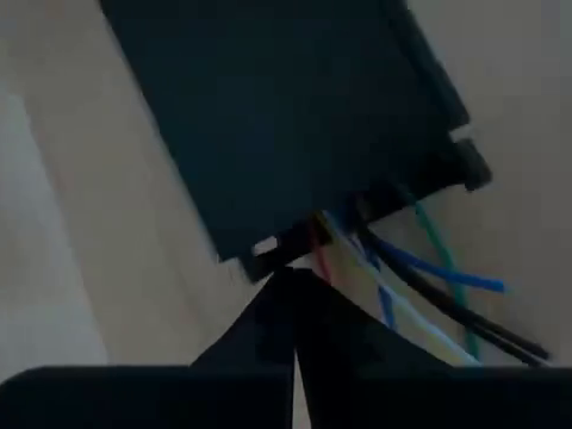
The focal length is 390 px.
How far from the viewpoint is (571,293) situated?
10.7cm

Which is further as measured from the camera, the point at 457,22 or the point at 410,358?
the point at 457,22

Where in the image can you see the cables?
[434,292]

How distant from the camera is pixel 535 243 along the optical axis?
109 mm

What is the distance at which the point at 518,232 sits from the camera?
0.360 ft

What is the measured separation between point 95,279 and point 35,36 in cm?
10.7

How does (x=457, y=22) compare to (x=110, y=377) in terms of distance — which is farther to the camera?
(x=457, y=22)

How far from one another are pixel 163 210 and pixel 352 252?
0.07m

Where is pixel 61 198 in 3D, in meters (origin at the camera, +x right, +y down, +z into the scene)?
(-0.093, -0.007, 0.152)

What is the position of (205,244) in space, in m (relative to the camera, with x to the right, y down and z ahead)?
(-0.029, 0.011, 0.135)

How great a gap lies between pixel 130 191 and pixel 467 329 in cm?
12.2

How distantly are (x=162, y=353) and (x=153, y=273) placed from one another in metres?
0.03

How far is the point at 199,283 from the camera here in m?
0.14

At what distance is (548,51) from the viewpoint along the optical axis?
0.11 metres

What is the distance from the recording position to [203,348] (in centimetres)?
13.5

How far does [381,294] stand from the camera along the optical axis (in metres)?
0.12

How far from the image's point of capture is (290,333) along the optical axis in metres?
0.07
